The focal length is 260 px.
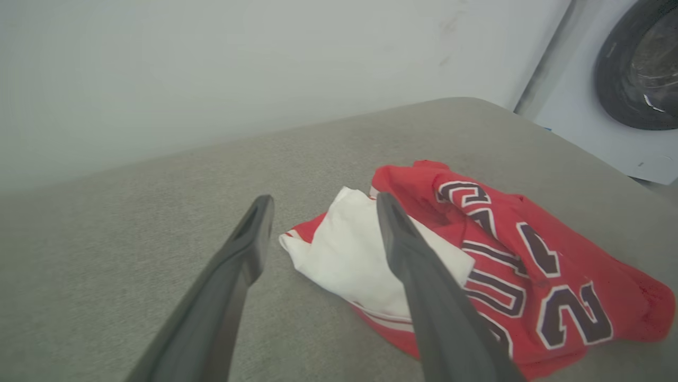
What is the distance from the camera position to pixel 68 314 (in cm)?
19.3

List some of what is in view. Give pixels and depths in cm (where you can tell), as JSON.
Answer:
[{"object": "garment", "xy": [508, 249], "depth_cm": 17.4}, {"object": "white washing machine", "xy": [625, 80]}]

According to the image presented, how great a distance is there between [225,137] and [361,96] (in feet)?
1.131

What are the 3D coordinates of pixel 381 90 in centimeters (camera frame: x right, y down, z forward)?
(11.6, -24.2, 68.6)

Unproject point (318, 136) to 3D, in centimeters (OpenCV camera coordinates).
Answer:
(-3.1, -7.4, 42.1)

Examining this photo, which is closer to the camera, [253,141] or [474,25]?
[253,141]

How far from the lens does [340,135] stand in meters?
0.424

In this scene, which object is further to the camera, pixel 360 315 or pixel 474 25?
pixel 474 25

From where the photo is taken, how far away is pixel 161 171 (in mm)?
340

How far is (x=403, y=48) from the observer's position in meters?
0.636

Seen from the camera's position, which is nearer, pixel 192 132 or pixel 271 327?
pixel 271 327

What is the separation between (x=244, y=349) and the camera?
18.6cm

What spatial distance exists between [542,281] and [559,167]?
0.322m

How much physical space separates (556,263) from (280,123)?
55.6cm

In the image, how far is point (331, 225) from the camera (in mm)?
233

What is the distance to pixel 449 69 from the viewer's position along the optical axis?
2.458ft

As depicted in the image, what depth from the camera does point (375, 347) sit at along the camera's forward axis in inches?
7.67

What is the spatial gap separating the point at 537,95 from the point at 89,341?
4.330 ft
